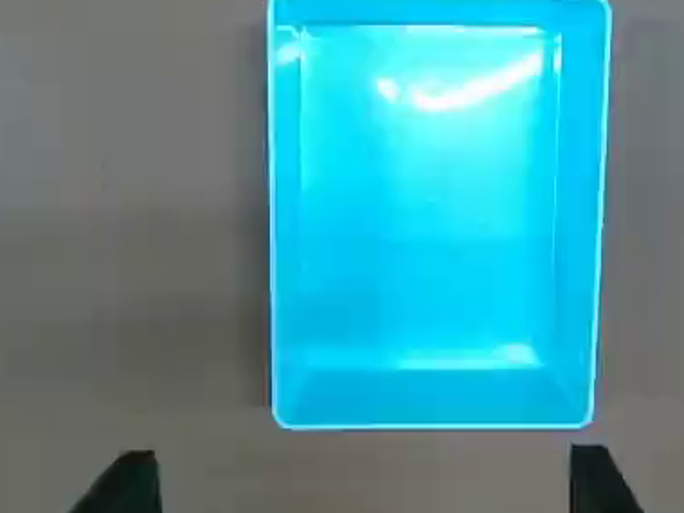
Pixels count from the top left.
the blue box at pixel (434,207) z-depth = 0.593 meters
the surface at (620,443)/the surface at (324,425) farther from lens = The surface at (620,443)
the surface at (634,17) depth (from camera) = 0.550 meters
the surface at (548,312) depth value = 0.594 meters
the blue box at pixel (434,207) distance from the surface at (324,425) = 0.200 meters
